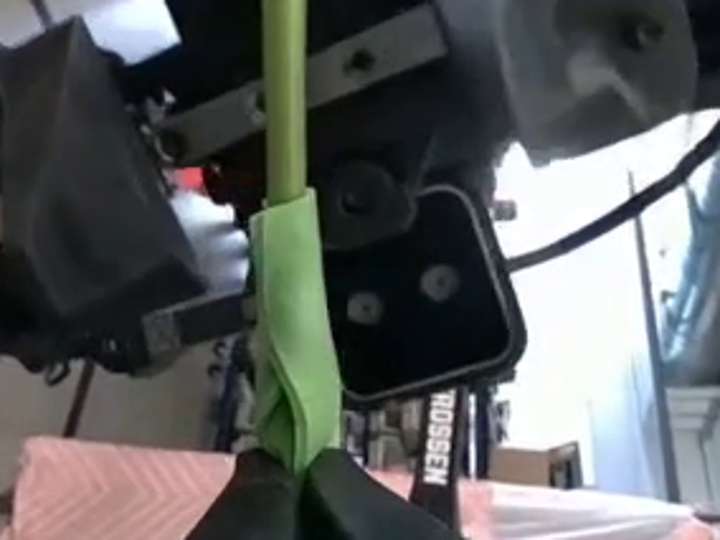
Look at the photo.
Which lies at a shorter distance from the camera: point column 391, row 166 or point column 358, row 536?
point column 358, row 536
how far apart point column 358, row 536 and point column 178, row 480
No need to be exact.
1966 mm
Tell me if point column 647, row 401 is beyond 9900 mm from the camera. Yes or no?
no
Can you see whether point column 581, row 39 or point column 178, row 480 is farther from the camera?
point column 178, row 480
Compared with point column 90, row 77, is point column 343, row 333 closer to the camera? Yes or no?
no
